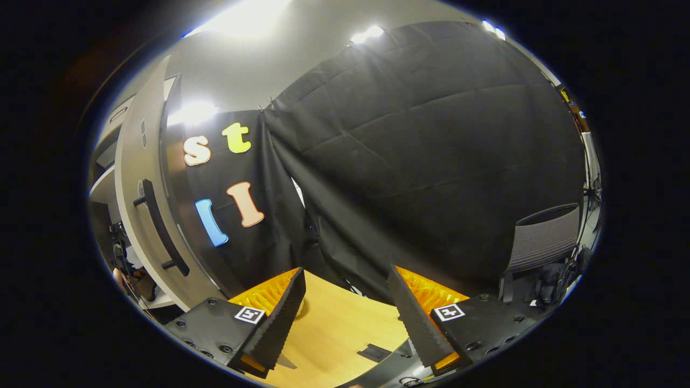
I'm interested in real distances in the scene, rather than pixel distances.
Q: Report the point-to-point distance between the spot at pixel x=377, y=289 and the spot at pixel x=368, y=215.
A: approximately 50.3 centimetres
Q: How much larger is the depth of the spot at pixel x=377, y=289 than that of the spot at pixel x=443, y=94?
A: approximately 42.9 centimetres
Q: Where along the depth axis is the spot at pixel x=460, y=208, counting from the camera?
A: approximately 52.7 centimetres
